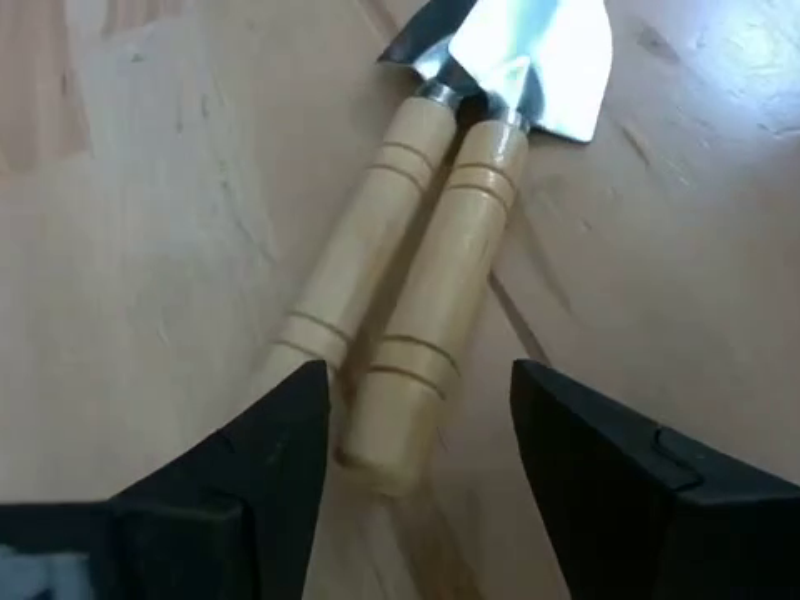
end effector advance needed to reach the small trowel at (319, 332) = 0.016 metres
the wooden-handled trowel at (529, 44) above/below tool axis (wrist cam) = up: 0.069 metres
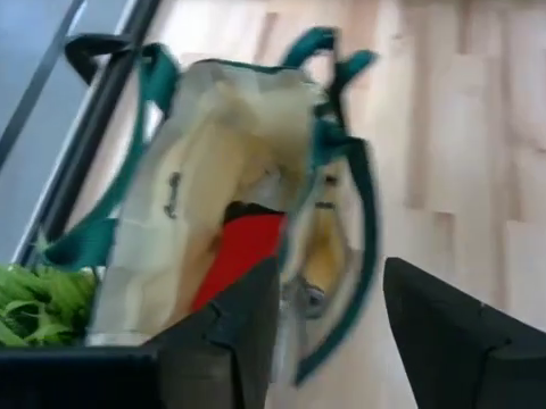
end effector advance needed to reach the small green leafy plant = 0.065 metres
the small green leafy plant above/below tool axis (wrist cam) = down: 0.063 metres
